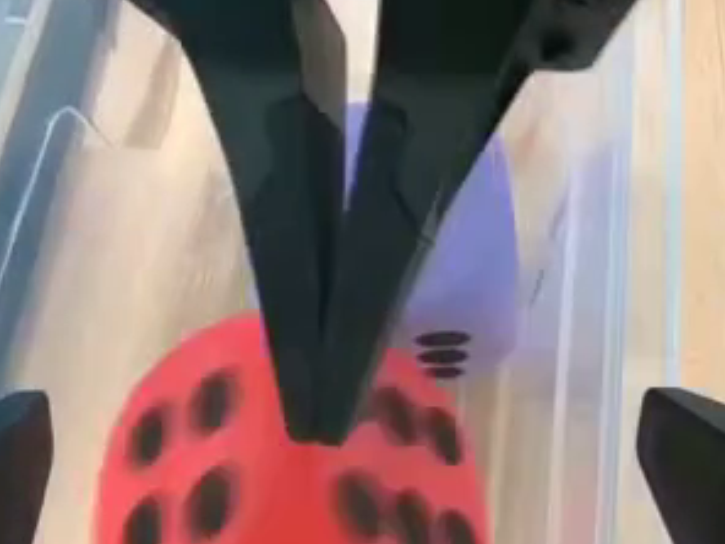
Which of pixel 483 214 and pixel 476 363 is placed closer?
pixel 483 214

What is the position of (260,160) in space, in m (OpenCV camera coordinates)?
(-0.015, -0.016, 0.113)

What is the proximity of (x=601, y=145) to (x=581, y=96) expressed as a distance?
26 mm

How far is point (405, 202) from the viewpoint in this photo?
0.111m

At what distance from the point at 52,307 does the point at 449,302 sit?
186mm

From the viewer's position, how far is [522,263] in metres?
0.328

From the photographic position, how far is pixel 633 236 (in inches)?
12.94

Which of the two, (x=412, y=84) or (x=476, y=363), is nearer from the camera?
(x=412, y=84)

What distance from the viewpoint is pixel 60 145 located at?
37.2 cm

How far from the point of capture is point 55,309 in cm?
33.7

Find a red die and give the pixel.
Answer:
(280,537)

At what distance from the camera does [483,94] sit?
106 mm

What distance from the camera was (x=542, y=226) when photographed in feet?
1.096

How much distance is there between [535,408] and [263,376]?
18.6cm

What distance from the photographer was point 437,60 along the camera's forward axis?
0.105 metres

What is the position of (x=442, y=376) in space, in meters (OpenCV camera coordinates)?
(0.028, 0.038, 0.294)

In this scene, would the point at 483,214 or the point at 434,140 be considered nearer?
the point at 434,140

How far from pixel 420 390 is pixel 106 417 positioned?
7.82 inches
